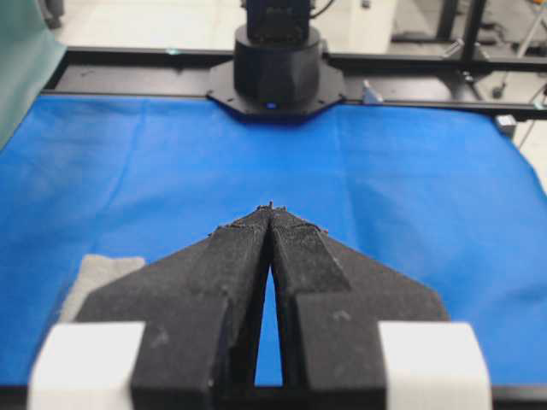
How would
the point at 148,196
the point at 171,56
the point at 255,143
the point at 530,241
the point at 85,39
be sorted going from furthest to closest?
1. the point at 85,39
2. the point at 171,56
3. the point at 255,143
4. the point at 148,196
5. the point at 530,241

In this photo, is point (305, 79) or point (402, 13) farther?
point (402, 13)

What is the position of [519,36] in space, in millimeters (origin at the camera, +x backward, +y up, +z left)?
(-2699, 824, -1274)

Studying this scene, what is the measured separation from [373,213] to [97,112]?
0.43 m

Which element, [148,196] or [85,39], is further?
[85,39]

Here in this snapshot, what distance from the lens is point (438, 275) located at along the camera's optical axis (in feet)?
0.39

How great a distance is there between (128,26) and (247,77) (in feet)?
6.78

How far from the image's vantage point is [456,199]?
0.62 meters

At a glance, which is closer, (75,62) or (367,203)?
(367,203)

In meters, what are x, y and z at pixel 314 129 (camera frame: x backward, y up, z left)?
(-0.746, 0.098, -0.069)

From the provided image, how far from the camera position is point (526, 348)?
3.45 inches

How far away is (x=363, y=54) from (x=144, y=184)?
49.2cm

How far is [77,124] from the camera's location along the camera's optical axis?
755 millimetres

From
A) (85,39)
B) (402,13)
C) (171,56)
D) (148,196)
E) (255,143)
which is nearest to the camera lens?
(148,196)

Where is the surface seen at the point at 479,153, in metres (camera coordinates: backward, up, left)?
(-0.703, 0.062, -0.279)

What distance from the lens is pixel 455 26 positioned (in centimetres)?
281.6

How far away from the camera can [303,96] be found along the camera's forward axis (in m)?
0.78

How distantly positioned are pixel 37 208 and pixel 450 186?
472 mm

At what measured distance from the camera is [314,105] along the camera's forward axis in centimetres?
77.0

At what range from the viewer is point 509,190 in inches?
24.97

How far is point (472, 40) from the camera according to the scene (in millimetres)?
901

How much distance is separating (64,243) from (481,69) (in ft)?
2.38

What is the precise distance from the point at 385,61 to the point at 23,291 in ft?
2.96
